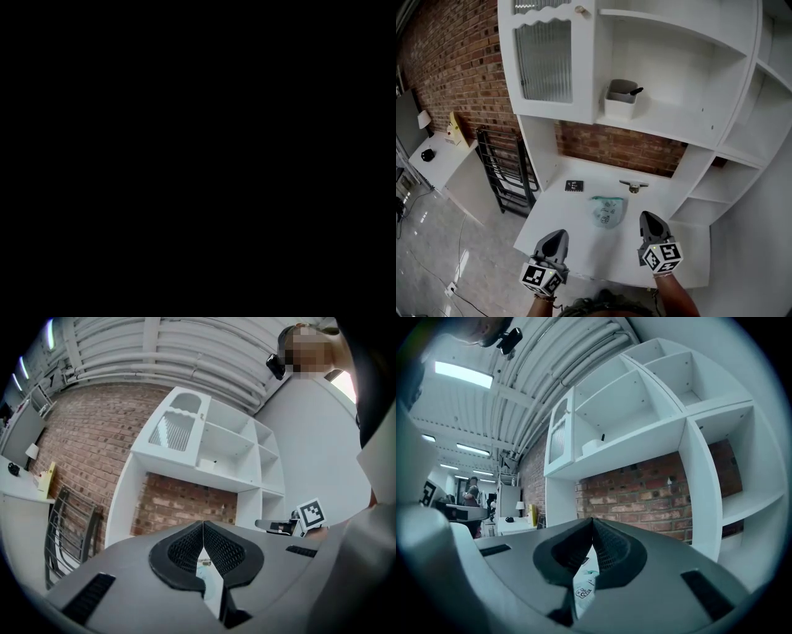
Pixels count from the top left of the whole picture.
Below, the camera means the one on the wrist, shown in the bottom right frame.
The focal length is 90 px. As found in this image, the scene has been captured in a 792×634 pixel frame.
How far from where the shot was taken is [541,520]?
1033 millimetres

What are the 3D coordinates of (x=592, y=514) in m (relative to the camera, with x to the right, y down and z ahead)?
(-0.004, 0.310, 0.655)

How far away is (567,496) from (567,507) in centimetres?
7.4

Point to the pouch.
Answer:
[585,589]

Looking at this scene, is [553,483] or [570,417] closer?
[570,417]

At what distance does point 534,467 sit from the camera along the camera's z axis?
167.9 cm

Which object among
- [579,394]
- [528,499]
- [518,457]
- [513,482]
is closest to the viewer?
[579,394]

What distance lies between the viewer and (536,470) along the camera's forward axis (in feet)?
5.172

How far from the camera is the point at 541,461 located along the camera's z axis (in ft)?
4.869

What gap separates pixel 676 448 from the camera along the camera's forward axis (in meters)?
0.311

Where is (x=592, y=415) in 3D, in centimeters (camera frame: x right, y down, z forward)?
(-0.3, -34.8, 50.7)

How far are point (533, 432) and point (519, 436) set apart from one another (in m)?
0.402

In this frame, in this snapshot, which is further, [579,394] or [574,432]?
[579,394]

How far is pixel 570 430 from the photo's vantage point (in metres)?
0.423

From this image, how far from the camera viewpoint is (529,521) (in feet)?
3.929

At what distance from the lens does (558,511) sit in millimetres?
560

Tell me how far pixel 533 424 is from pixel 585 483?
1.677m

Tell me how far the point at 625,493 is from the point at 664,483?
0.229 meters
